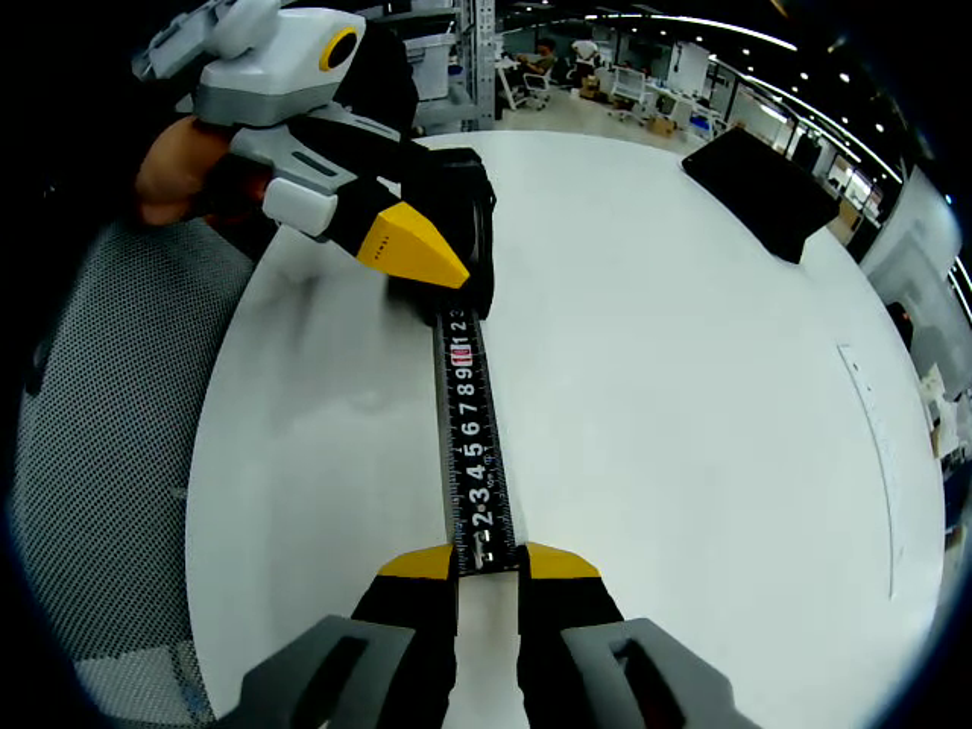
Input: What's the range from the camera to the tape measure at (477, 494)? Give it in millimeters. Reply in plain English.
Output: Looking through the camera, the tape measure at (477, 494) is about 113 millimeters away.
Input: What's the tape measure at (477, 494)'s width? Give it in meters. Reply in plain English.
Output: For the tape measure at (477, 494), the width is 0.022 meters.
